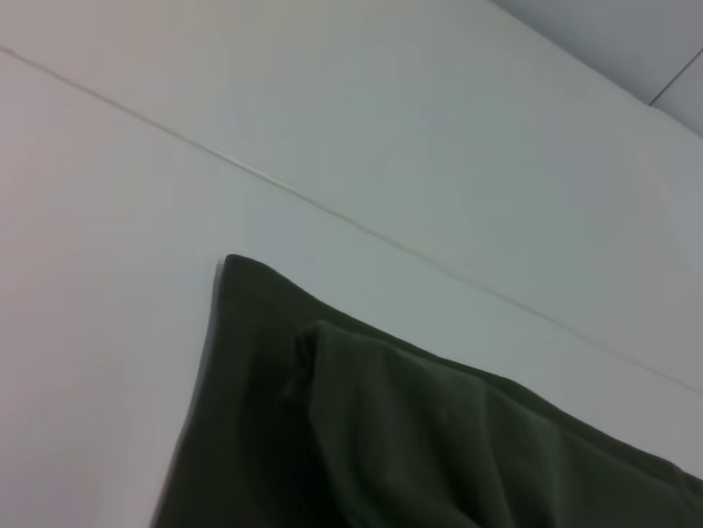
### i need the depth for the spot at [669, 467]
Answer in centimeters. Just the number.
34.5

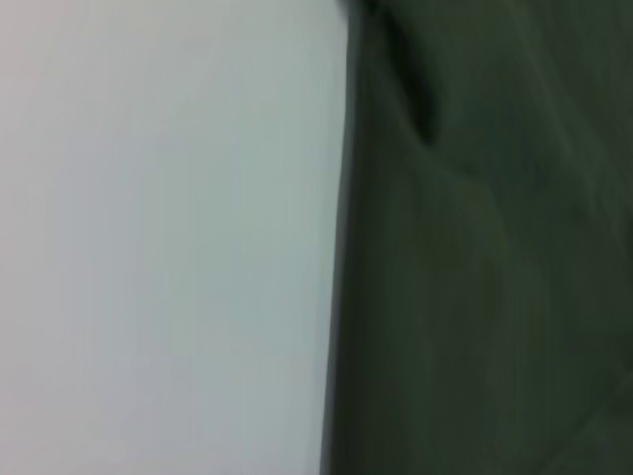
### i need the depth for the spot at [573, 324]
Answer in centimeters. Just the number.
28.5

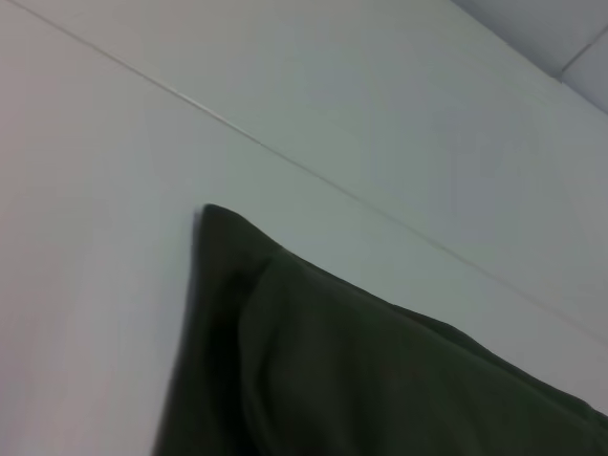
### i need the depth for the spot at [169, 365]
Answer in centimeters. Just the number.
21.4

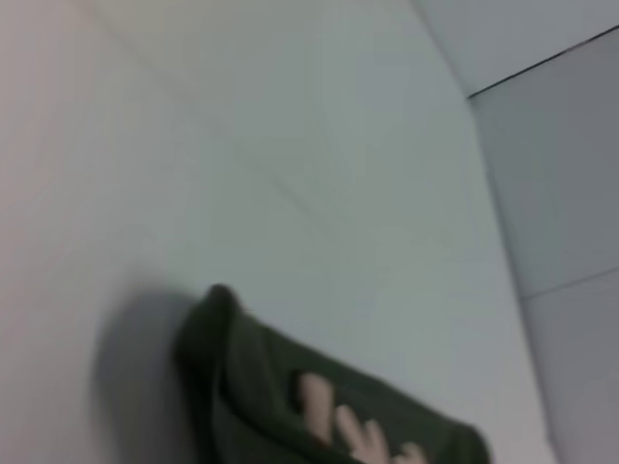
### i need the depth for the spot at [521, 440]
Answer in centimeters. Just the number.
71.6

